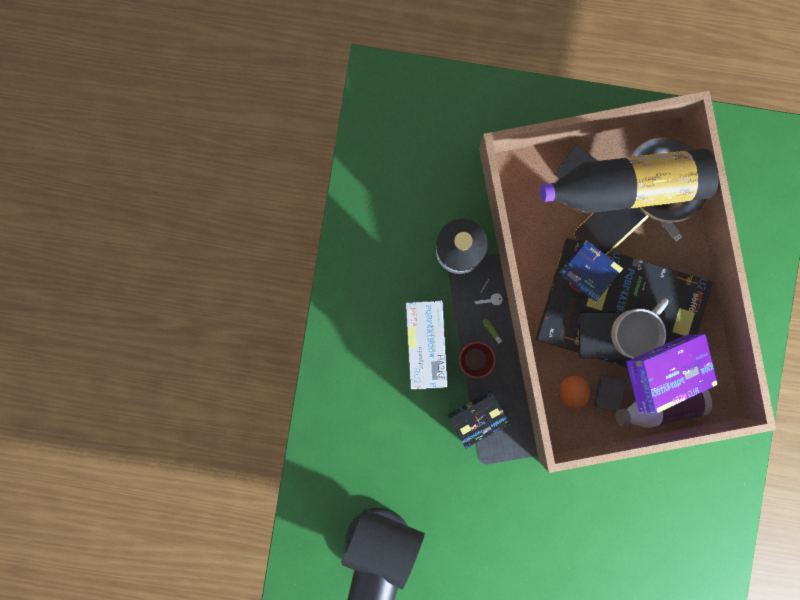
which one closer to camera, the bottle @ [636, 181] or point [190, 296]?
bottle @ [636, 181]
What's the depth of point [491, 199] in this frame? Measure in cm. Digits only.
284
Length of the straight line joining the mug @ [639, 331] and the box @ [671, 373]? Measure in cm. Digits only.
15
How far is the mug @ [639, 331] from me, looking through this camera? Measure in cm. Digits only.
281
distance from camera to the box @ [671, 373]? Measure in cm. Digits only.
268
Please determine how far apart point [190, 296] and the bottle @ [636, 181] are. Measure in cm. Digits only.
132
